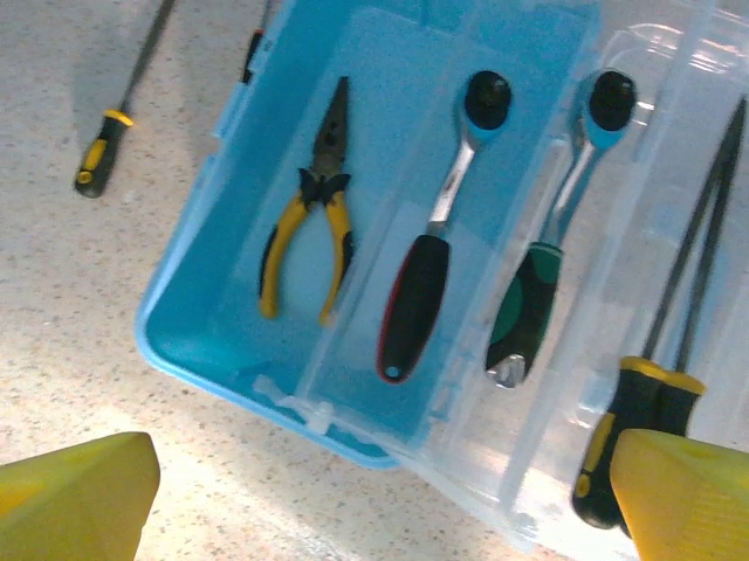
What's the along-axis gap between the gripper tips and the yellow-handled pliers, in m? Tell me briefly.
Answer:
0.220 m.
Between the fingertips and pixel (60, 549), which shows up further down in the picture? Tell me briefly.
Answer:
In the picture, pixel (60, 549) appears further down.
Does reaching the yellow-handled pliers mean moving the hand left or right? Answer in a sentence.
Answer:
Pretty sure it's left.
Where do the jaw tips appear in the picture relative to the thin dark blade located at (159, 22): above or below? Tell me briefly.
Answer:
In the picture, the jaw tips are below the thin dark blade located at (159, 22).
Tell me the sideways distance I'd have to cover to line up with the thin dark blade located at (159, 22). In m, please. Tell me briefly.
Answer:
Approximately 0.157 m to the left.
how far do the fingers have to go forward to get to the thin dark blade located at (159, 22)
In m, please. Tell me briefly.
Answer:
0.303 m ahead.
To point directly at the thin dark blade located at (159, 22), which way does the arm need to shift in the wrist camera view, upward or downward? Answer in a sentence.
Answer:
Move the hand up.
